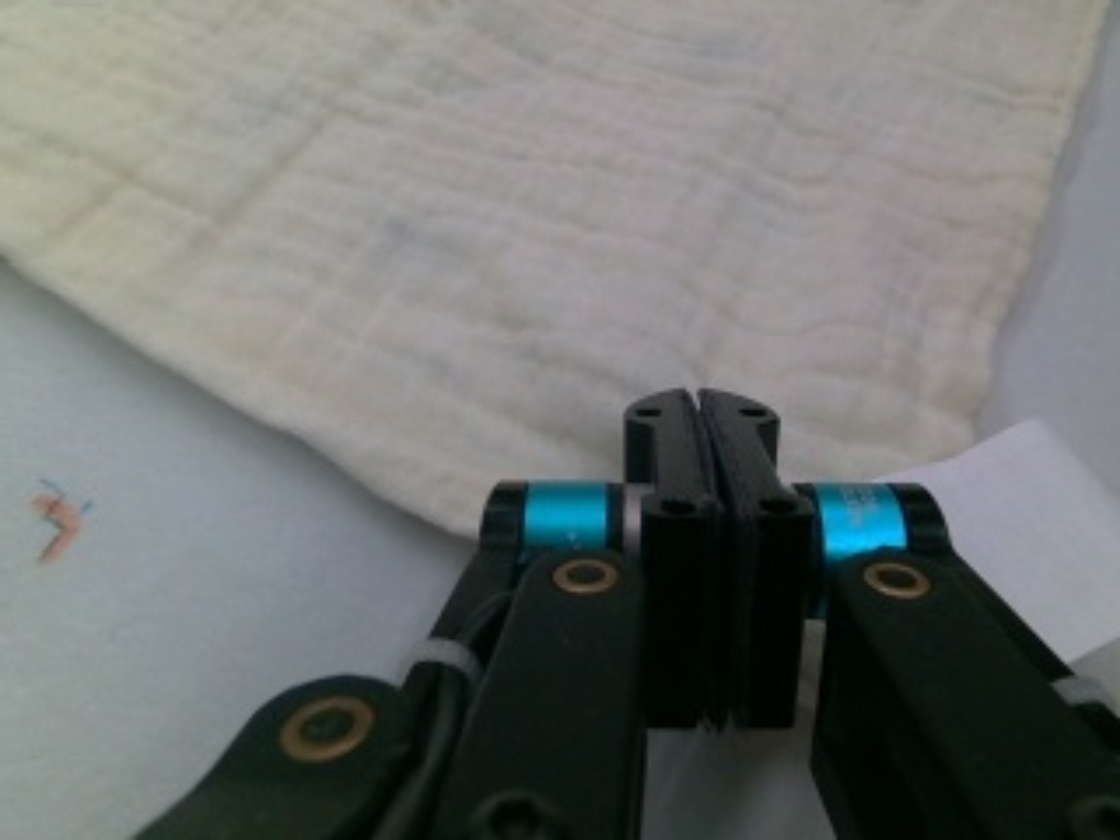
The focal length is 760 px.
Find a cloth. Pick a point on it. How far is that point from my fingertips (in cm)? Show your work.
Where the fingertips would meet: pixel (684, 470), depth ≈ 11.4 cm
Cloth: pixel (453, 218), depth ≈ 14.4 cm
Ahead = object depth − fingertip depth = 14.4 − 11.4 = 3.0 cm
Right of the fingertips ≈ -4.1 cm
Down from the fingertips ≈ -4.6 cm
Straight-line distance = √(ahead² + right² + down²) = √(3.0² + (-4.1)² + (-4.6)²) = 6.9 cm
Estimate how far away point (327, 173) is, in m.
0.148
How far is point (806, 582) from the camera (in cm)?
7.8
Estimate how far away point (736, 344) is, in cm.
13.4
